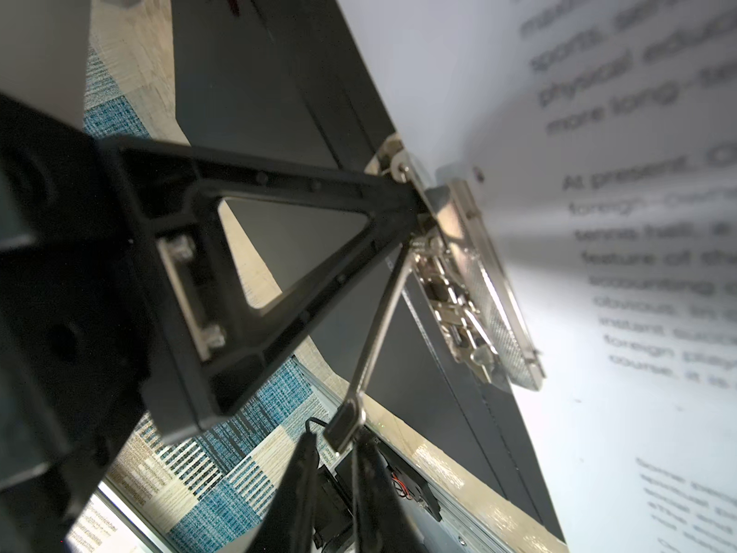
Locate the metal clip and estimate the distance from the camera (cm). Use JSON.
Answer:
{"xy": [471, 296], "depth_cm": 10.9}

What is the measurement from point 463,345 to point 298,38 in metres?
0.121

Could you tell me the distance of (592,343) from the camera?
0.091 m

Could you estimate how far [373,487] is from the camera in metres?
0.071

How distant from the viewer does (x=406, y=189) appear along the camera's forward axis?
100 millimetres

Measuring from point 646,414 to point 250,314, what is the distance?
0.354 ft

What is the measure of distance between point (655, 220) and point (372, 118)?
2.93 inches

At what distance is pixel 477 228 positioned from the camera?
0.096 metres

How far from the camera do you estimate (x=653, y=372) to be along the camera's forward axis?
8.4 cm

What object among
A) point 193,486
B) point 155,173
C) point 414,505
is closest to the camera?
point 155,173

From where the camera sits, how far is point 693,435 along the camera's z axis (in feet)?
0.283

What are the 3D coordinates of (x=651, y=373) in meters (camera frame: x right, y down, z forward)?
(0.068, 0.022, 0.084)

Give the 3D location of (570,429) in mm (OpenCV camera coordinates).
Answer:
(69, 49, 116)

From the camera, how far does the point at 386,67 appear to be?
0.086 m

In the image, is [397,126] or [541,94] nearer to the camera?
[541,94]

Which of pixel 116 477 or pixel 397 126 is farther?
pixel 116 477

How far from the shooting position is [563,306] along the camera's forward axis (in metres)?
0.091

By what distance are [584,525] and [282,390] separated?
25.43 inches
